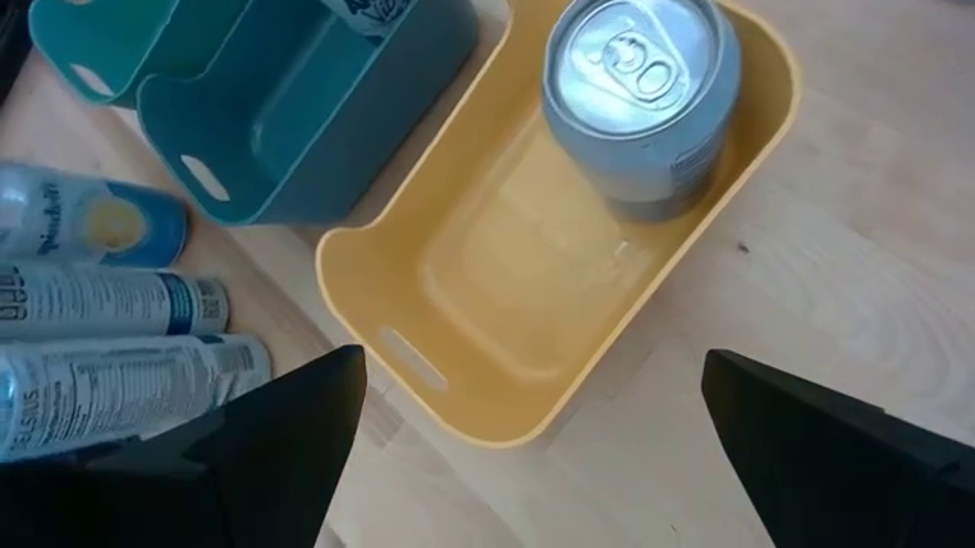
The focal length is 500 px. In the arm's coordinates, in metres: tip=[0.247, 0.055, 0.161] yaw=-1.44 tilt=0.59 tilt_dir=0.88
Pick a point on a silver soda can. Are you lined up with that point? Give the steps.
Silver soda can: at (642, 81)
Where the gripper would land: (613, 337)
Offset right in the picture ≈ 0.018 m
Offset up in the picture ≈ 0.081 m
Picture right, in the arm's axes = (cos(yaw), sin(yaw)) = (cos(-1.44), sin(-1.44)) = (0.130, -0.991)
Picture up, in the arm's axes = (-sin(yaw), cos(yaw)) = (0.991, 0.130)
Move = offset right * picture right + offset up * picture up = 0.018 * (0.130, -0.991) + 0.081 * (0.991, 0.130) = (0.083, -0.007) m
Goal = tip + move = (0.247, 0.055) + (0.083, -0.007) = (0.330, 0.048) m
Length of the move = sqrt(0.083^2 + (-0.007)^2) = 0.083 m
Lined up (within 0.02 m)? 0.083 >= 0.02, so no
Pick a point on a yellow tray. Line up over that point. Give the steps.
Yellow tray: at (489, 286)
Where the gripper would land: (613, 337)
Offset right in the picture ≈ -0.085 m
Offset up in the picture ≈ 0.023 m
Picture right, in the arm's axes = (cos(yaw), sin(yaw)) = (cos(-1.44), sin(-1.44)) = (0.130, -0.991)
Picture up, in the arm's axes = (-sin(yaw), cos(yaw)) = (0.991, 0.130)
Move = offset right * picture right + offset up * picture up = -0.085 * (0.130, -0.991) + 0.023 * (0.991, 0.130) = (0.012, 0.087) m
Goal = tip + move = (0.247, 0.055) + (0.012, 0.087) = (0.259, 0.142) m
Length of the move = sqrt(0.012^2 + 0.087^2) = 0.088 m
Lined up before the move (within 0.02 m)? 0.088 >= 0.02, so no
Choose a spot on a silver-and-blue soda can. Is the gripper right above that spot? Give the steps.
Silver-and-blue soda can: at (76, 218)
Where the gripper would land: (613, 337)
Offset right in the picture ≈ -0.339 m
Offset up in the picture ≈ 0.068 m
Picture right, in the arm's axes = (cos(yaw), sin(yaw)) = (cos(-1.44), sin(-1.44)) = (0.130, -0.991)
Picture up, in the arm's axes = (-sin(yaw), cos(yaw)) = (0.991, 0.130)
Move = offset right * picture right + offset up * picture up = -0.339 * (0.130, -0.991) + 0.068 * (0.991, 0.130) = (0.023, 0.345) m
Goal = tip + move = (0.247, 0.055) + (0.023, 0.345) = (0.270, 0.400) m
Length of the move = sqrt(0.023^2 + 0.345^2) = 0.346 m
Lined up (within 0.02 m)? 0.346 >= 0.02, so no
